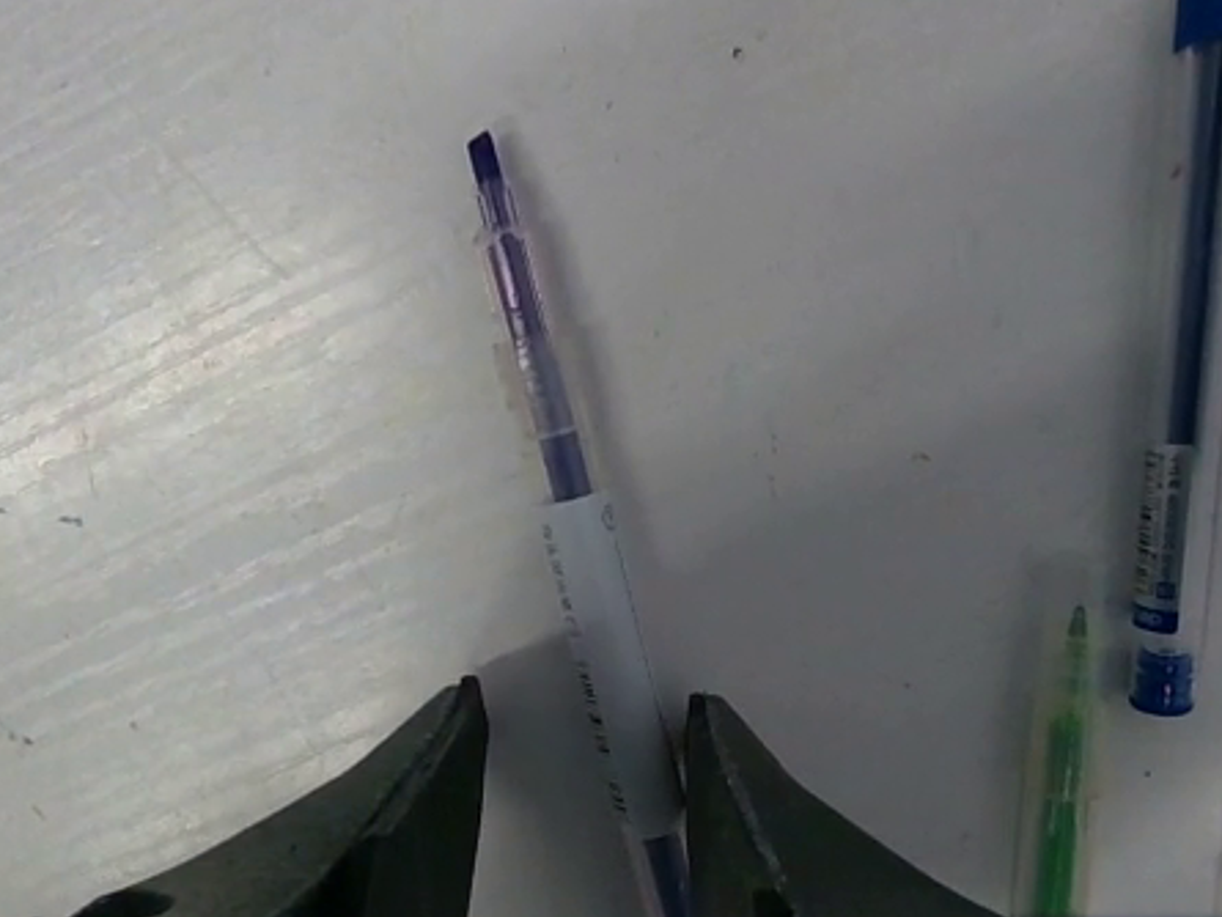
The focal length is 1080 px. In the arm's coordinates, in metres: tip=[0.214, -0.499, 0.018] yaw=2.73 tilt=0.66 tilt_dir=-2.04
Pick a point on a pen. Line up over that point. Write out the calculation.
Pen: at (586, 564)
Spot straight below the gripper: (585, 709)
Error right in the picture ≈ 0.000 m
Error up in the picture ≈ 0.021 m
Picture right, in the arm's axes = (cos(yaw), sin(yaw)) = (cos(2.73), sin(2.73)) = (-0.916, 0.400)
Picture up, in the arm's axes = (-sin(yaw), cos(yaw)) = (-0.400, -0.916)
Move = error right * picture right + error up * picture up = 0.000 * (-0.916, 0.400) + 0.021 * (-0.400, -0.916) = (-0.008, -0.019) m
Target = tip + move = (0.214, -0.499) + (-0.008, -0.019) = (0.206, -0.518) m
Length of the move = sqrt((-0.008)^2 + (-0.019)^2) = 0.021 m
Lined up before the move (within 0.02 m)? 0.021 >= 0.02, so no
